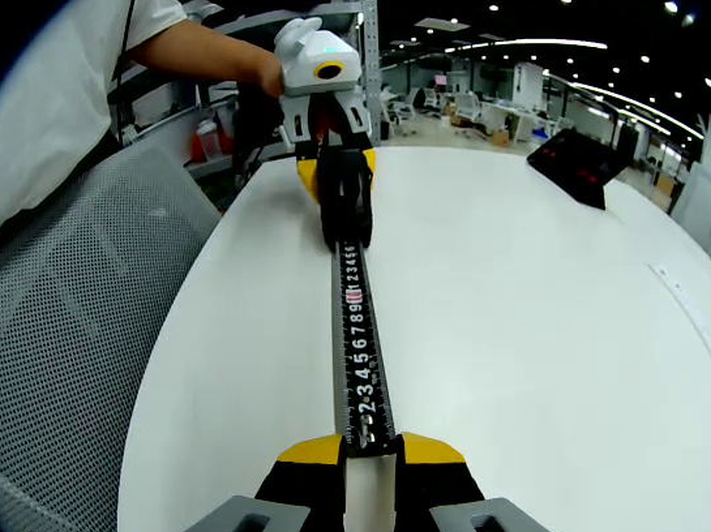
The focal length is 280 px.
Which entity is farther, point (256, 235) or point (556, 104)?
point (556, 104)

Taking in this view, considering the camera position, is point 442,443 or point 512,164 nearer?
point 442,443

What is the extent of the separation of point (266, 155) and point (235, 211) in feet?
2.589

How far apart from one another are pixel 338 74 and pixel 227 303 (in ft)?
0.810

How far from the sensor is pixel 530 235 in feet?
0.829

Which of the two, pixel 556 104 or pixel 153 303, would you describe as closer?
pixel 153 303

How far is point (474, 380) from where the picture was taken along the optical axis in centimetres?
13.9

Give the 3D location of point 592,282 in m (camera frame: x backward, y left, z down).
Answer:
(-0.191, -0.225, 0.008)

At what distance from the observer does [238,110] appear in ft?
3.149

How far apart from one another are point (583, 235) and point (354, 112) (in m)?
0.311

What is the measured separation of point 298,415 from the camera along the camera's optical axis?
0.432 ft

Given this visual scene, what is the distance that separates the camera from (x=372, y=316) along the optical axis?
177mm

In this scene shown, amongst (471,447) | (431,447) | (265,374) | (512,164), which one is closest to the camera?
(431,447)

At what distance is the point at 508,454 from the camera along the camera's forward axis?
101 mm

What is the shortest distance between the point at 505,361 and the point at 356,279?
0.119 meters

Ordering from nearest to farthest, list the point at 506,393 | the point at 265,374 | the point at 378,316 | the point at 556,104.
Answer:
1. the point at 506,393
2. the point at 265,374
3. the point at 378,316
4. the point at 556,104

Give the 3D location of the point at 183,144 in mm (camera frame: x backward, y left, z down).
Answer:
(-1024, 806, -594)

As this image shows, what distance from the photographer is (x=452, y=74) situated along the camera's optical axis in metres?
4.541

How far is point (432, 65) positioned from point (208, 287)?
20.590 ft

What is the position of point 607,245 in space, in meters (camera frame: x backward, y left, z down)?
(-0.238, -0.312, -0.038)

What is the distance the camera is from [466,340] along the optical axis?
16.1 centimetres

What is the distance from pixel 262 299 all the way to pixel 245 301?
0.015 m

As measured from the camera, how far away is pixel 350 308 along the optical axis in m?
0.181
